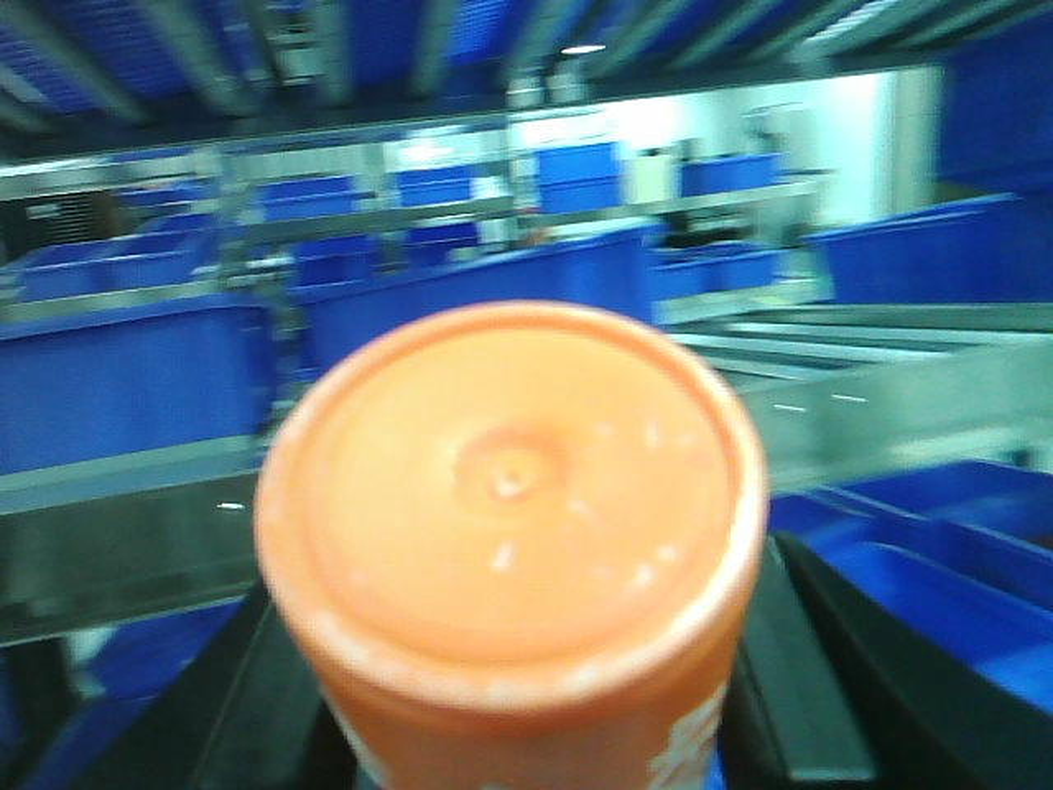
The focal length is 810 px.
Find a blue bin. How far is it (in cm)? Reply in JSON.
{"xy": [92, 387], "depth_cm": 83.0}
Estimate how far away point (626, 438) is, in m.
0.085
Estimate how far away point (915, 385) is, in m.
0.802
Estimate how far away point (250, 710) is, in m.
0.084
